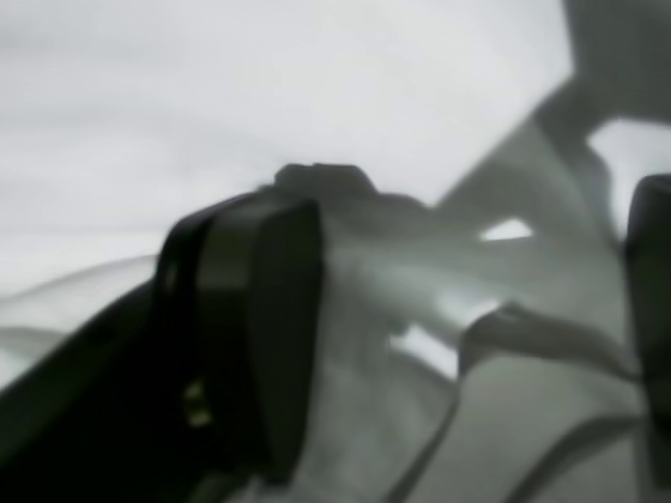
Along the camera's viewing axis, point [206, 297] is 84 mm out.
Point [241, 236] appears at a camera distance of 87 mm.
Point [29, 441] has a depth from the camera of 67 mm.
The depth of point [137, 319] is 85 mm.
